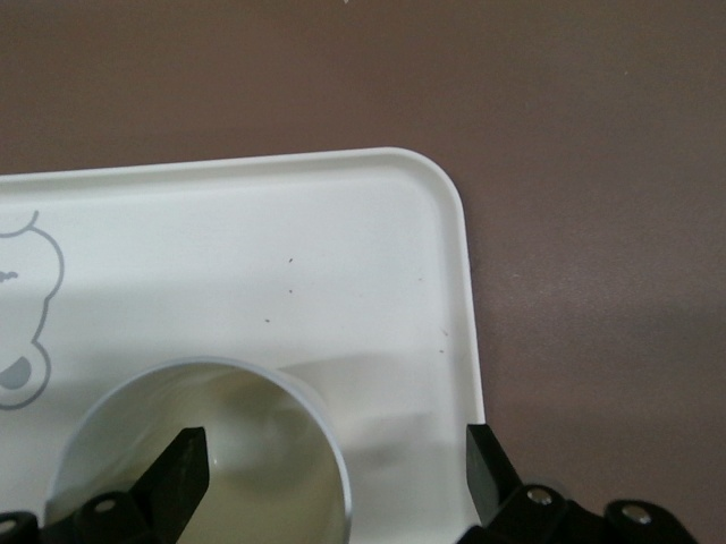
What is the Euclidean distance between the tray at column 431, row 260 and the surface at column 1, row 314? A rough figure will do. Don't use digits. Answer: Two hundred millimetres
How far away does the tray at column 431, row 260 sit from the point where this was shot? A rough figure will do. Don't use digits. Answer: Two hundred one millimetres
What distance is the surface at column 597, row 277 from the camera at? A rough figure will do. Don't use digits. Answer: Two hundred four millimetres
Give me the direct distance from the surface at column 144, row 297 to the surface at column 145, row 265. A rough figure will do. Don't use digits. Answer: Fifteen millimetres
Where along the depth axis is the surface at column 145, row 265, counting from the camera? A rough figure will do. Don't use digits. Answer: Two hundred three millimetres
Can you tell how far the surface at column 1, row 314 is from the camera? A rough figure will do. Don't use digits. Answer: Two hundred one millimetres
Determine whether the surface at column 144, row 297 is positioned at a distance of less than 88 millimetres from the camera. Reply YES or NO. Answer: NO
distance from camera to the surface at column 539, row 85? A rough figure will do. Don't use digits. Answer: Two hundred seventeen millimetres
